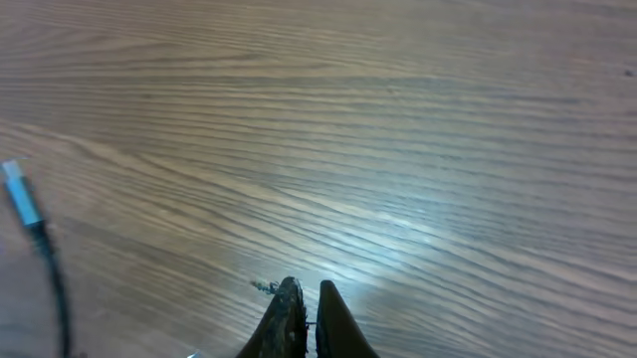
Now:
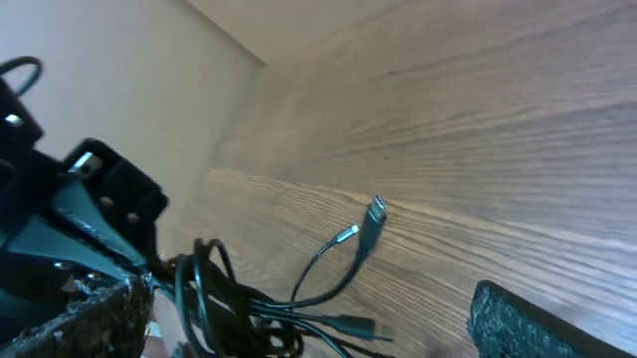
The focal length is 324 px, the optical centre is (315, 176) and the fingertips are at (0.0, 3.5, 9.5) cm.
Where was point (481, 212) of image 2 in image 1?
[265, 179]
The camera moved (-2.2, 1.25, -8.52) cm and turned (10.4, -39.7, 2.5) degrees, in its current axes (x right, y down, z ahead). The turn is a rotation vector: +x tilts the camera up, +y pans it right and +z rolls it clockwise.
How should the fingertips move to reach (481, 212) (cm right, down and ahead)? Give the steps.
Same point in image 1: (265, 179)
Lens distortion: small
Corrected for the turn = (265, 179) rotated by (-10.4, 39.7, -2.5) degrees = (513, 243)
Parallax in x = 513 - 481 = 32 px
Pixels from centre = 513 - 315 = 198 px
Depth = (focal length · move right - pixels from centre · move ahead) / parallax = (324 · (-2.2) - 198 · (-8.52)) / 32 = (-712.8 - (-1686.96)) / 32 = 974.16 / 32 = 30.4 cm
Right of the camera = (x - centre x) · depth / focal length = (481 - 315) · 30.4 / 324 = 15.6 cm
Down from the camera = (y - centre y) · depth / focal length = (212 - 176) · 30.4 / 324 = 3.4 cm
From the fingertips = (right, down, depth) - fingertips = (15.6, 3.4, 30.4) - (0.0, 3.5, 9.5) = (15.6, -0.1, 20.9) cm
If I closed now, would that point be between the fingertips? no
